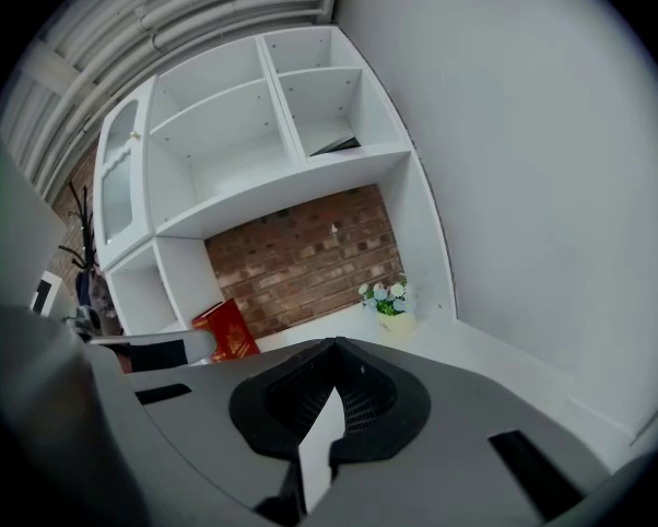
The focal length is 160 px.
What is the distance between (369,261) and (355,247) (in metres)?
0.086

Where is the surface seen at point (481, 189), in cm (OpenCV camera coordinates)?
(56.2, -27.2, 44.0)

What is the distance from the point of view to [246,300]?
63.2 cm

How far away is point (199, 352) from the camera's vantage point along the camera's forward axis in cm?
12.0

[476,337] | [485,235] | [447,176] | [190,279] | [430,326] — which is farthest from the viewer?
[447,176]

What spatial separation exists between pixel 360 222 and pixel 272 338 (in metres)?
0.573

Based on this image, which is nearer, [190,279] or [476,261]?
[190,279]

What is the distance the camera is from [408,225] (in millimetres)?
502

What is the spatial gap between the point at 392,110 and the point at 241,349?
0.806m

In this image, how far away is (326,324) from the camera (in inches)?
23.49

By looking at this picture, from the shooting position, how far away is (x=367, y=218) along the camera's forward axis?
2.162 feet

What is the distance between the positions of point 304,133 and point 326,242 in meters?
0.446

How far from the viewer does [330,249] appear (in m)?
0.654

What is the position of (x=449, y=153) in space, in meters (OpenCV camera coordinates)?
(0.491, -0.449, 0.500)

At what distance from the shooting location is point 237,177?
20.60 inches

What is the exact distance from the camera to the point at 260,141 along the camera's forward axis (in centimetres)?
51.7

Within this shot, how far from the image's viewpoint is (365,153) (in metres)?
0.338

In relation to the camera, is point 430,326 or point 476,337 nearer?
point 476,337

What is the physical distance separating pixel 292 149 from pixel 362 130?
34.6 cm

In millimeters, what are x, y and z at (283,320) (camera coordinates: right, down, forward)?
(-190, 240, 658)

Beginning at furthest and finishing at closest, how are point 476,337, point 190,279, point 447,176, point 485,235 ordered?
1. point 447,176
2. point 485,235
3. point 190,279
4. point 476,337

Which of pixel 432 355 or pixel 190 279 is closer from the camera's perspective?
pixel 432 355

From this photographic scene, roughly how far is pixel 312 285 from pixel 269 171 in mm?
469
